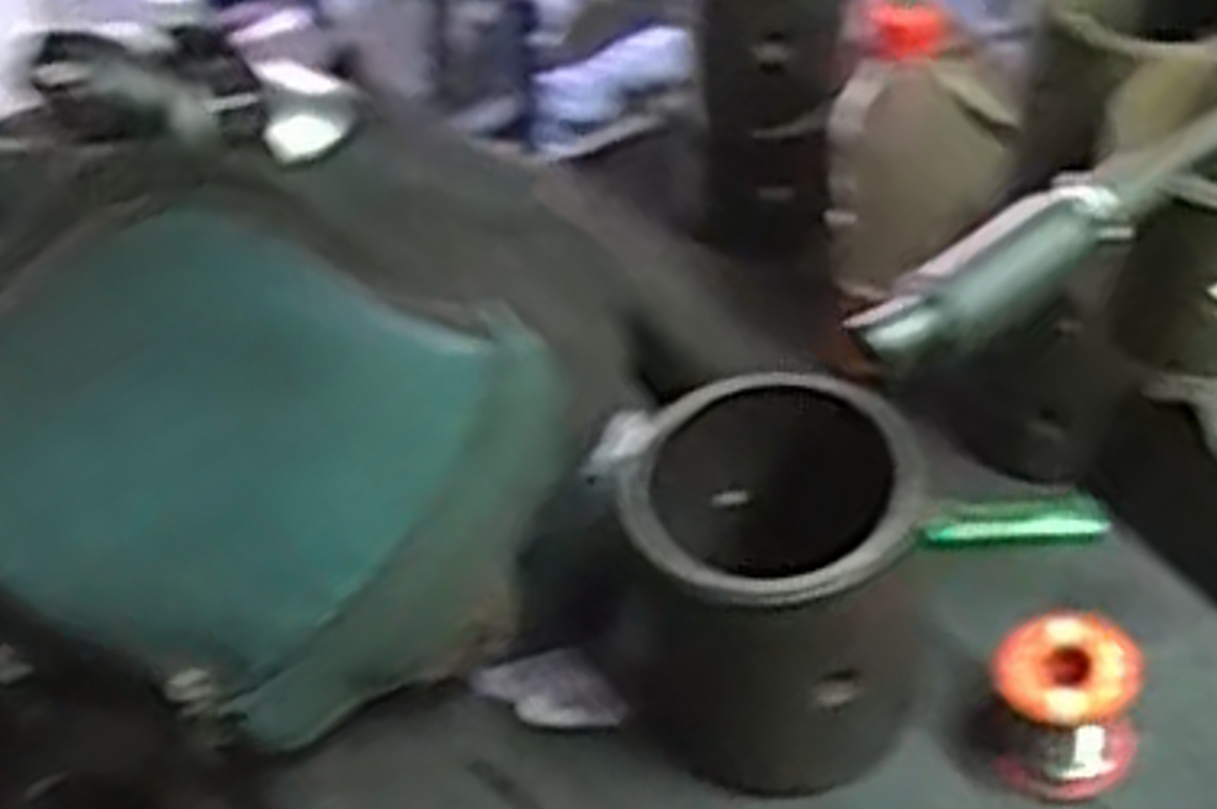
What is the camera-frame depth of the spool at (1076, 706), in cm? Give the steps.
Edge pixels: (1067, 610), (1067, 802)
True size across the view ≈ 7.6 cm
Size in the image = 802 − 610 = 192 px
Focal length ≈ 1950 px
Distance = focal length × true size ÷ size in the image = 1950 × 7.6 ÷ 192 = 77.2 cm
